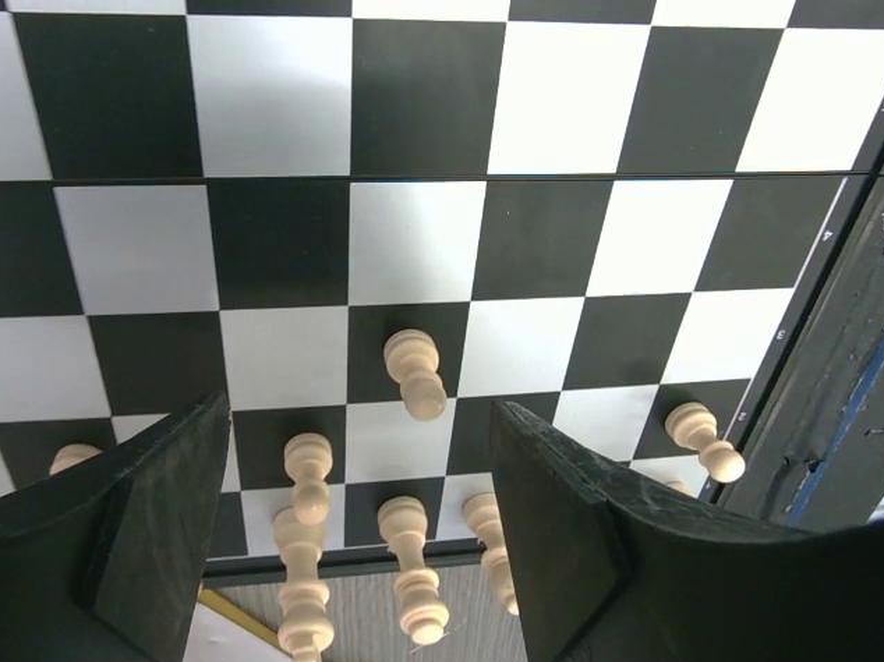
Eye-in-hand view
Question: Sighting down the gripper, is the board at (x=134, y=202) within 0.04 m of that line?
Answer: no

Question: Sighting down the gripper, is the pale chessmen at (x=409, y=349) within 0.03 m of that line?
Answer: yes

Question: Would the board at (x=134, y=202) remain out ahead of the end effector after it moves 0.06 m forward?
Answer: no

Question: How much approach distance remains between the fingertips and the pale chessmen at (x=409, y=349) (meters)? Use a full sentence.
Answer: Only counting the approach direction, the pale chessmen at (x=409, y=349) is forward of the fingertip plane by 0.026 m.

